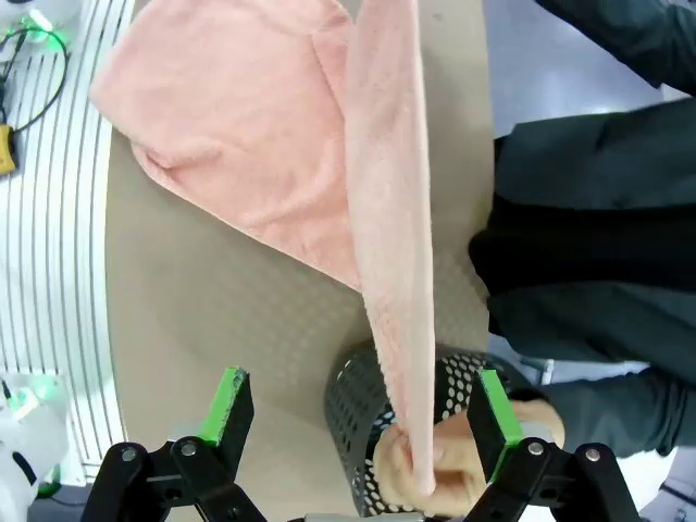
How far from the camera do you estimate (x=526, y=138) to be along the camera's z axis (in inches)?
23.52

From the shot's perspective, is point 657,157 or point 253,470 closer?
point 657,157

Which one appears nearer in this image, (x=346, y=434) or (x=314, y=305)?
(x=346, y=434)

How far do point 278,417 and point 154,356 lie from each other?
200mm

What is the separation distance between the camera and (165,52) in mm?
447

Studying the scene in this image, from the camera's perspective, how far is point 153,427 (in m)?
0.485

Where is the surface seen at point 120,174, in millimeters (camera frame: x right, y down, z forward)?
(-303, -123, 448)

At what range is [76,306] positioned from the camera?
22.25 inches

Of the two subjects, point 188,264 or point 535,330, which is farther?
point 535,330

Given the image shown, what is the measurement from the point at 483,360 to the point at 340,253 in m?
0.245

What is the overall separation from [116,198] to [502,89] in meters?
1.776

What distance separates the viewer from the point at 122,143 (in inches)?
17.55

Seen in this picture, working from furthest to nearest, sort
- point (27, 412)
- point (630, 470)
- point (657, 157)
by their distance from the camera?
point (630, 470)
point (27, 412)
point (657, 157)

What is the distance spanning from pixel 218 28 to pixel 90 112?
0.934 feet

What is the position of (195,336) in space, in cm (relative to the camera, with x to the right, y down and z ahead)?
(-20.8, 9.3, 49.7)

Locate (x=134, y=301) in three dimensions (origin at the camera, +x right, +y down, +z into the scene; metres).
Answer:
(-0.286, 0.045, 0.468)

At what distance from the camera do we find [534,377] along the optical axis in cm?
184.7

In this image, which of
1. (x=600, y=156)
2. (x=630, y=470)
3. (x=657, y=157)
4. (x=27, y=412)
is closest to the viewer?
(x=657, y=157)

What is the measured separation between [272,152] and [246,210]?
0.282ft

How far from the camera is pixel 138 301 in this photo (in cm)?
46.9

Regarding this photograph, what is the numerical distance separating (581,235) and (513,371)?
0.205 metres

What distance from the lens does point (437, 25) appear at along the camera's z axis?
576 millimetres

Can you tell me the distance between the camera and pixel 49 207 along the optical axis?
535 millimetres
